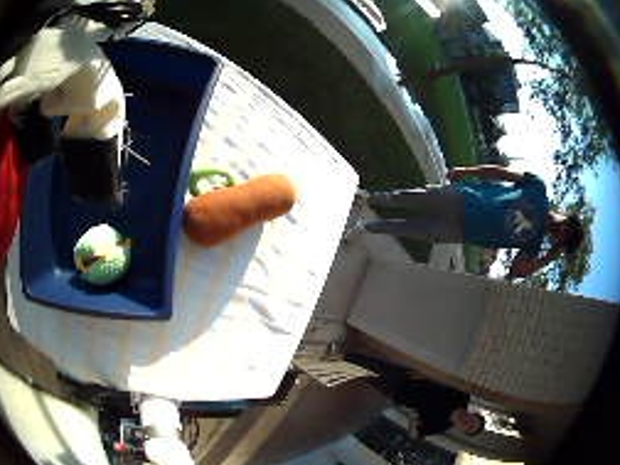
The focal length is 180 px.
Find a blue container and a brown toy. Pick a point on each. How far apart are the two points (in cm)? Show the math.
Blue container: pixel (168, 79), depth ≈ 23.3 cm
Brown toy: pixel (217, 215), depth ≈ 25.0 cm
Offset in the image plane ≈ 27.4 cm
Depth offset = 25.0 - 23.3 = 1.7 cm
Straight-line distance = sqrt(offset in the image plane^2 + depth offset^2) = sqrt(27.4^2 + 1.7^2) = 27.5 cm
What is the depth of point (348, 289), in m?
1.701
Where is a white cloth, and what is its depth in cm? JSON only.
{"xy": [244, 294], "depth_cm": 36.3}
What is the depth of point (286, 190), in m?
0.308
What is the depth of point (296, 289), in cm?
43.6
